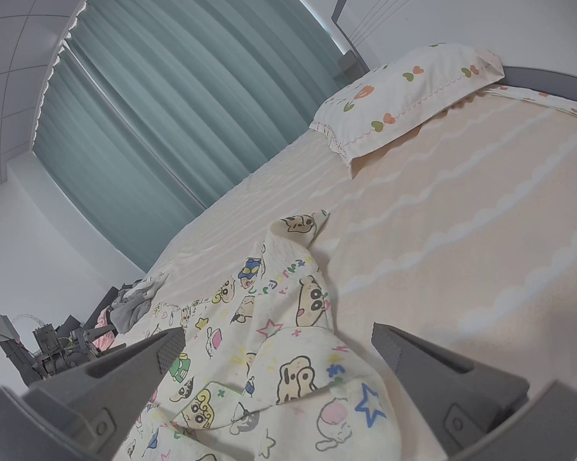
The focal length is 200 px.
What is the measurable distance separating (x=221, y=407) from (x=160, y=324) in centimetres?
36.4

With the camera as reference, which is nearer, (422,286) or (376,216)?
(422,286)

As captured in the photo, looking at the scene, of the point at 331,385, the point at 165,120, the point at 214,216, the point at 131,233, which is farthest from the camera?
the point at 131,233

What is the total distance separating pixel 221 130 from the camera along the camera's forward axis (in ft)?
4.513

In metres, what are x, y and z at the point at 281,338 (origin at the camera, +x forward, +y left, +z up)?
(0.169, 0.005, -0.098)

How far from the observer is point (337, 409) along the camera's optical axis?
0.335ft

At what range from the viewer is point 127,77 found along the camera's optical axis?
3.463ft

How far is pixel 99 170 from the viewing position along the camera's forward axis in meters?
1.499

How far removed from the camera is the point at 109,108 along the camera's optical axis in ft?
3.839

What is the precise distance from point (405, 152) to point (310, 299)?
27.5 cm

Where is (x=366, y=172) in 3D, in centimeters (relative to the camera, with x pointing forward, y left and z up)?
(32.0, -13.3, 9.7)

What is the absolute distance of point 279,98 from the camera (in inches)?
49.73

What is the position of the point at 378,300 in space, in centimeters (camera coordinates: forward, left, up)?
(15.7, -7.7, -5.9)

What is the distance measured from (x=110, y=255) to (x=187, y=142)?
198.2 cm

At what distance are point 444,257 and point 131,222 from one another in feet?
8.385

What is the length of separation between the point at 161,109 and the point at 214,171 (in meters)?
0.691

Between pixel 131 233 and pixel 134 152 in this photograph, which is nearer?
pixel 134 152

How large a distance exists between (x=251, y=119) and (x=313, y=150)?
95.5 cm

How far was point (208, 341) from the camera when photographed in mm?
245

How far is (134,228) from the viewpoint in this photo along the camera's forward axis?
6.227 feet

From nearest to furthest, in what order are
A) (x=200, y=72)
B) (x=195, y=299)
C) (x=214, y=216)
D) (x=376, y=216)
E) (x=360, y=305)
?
(x=360, y=305)
(x=376, y=216)
(x=195, y=299)
(x=214, y=216)
(x=200, y=72)

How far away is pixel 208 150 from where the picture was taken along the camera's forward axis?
1.457 m

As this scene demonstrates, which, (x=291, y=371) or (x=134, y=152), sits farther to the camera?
(x=134, y=152)
